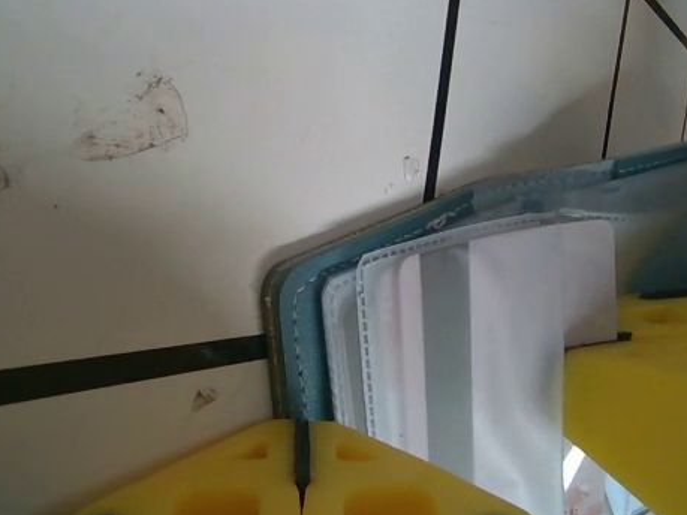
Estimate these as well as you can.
Are the camera and the tiled table near column 117, row 24 separated by more than 9 cm? Write 1 for yes and 0 for no.
0
Are the camera and the spot at column 228, row 65 separated by more than 10 cm? Write 1 for yes and 0 for no.
0
Are the camera and the spot at column 32, row 199 separated by more than 3 cm? Write 1 for yes and 0 for no.
1
